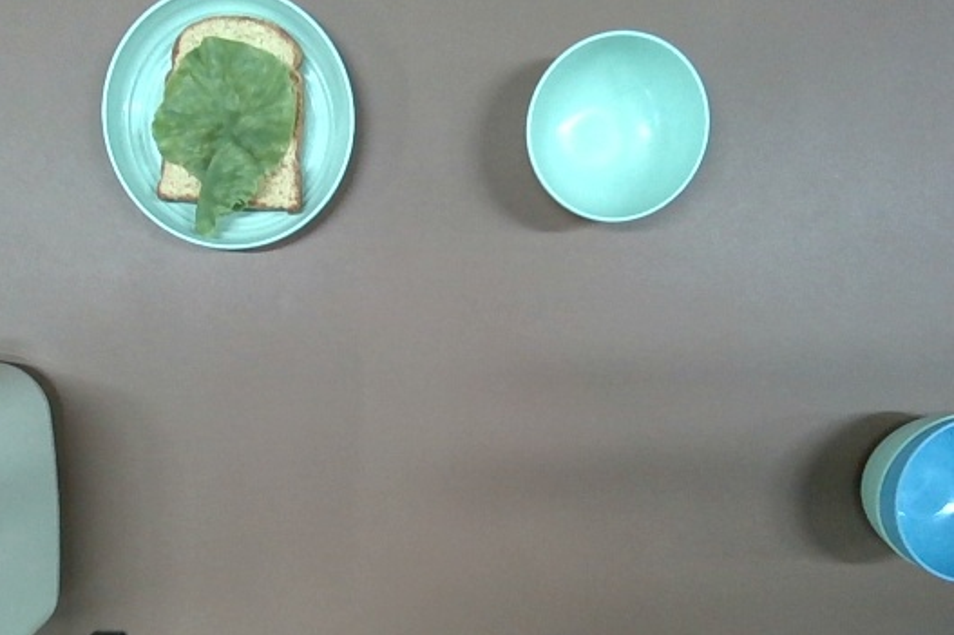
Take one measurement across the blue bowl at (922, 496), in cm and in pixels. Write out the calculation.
Real span: about 11.2 cm
Edge pixels: (906, 424), (906, 559)
Apparent span = 559 - 424 = 135 px
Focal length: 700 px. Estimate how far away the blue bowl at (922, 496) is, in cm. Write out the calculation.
Distance from the camera = focal length * real span / apparent span = 700 * 11.2 / 135 = 58.1 cm
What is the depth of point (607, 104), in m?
0.552
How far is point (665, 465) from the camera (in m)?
0.620
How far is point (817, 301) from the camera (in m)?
0.591
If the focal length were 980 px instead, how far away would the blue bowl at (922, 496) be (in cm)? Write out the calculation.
Distance from the camera = focal length * real span / apparent span = 980 * 11.2 / 135 = 81.3 cm
